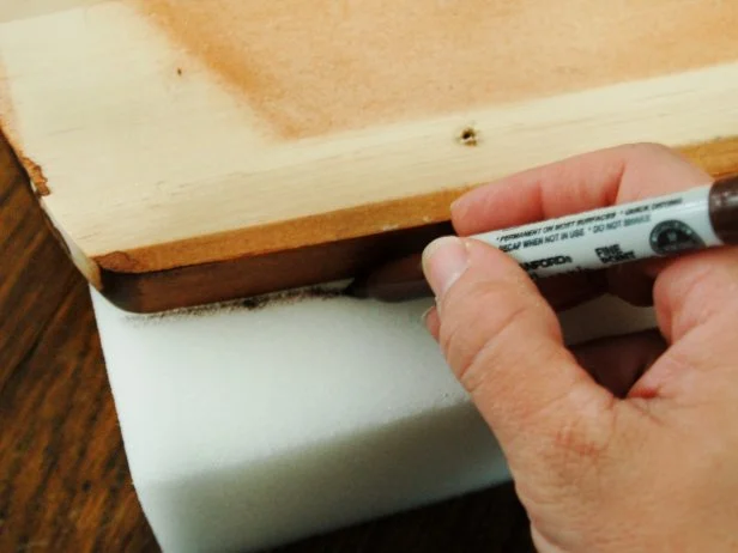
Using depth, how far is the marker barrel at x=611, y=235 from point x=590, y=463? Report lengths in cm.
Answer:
5.9
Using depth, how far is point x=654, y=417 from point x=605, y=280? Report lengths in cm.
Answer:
9.3
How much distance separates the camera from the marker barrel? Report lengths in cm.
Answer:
32.8
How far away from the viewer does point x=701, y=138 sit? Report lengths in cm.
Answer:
38.5
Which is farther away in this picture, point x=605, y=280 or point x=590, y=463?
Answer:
point x=605, y=280
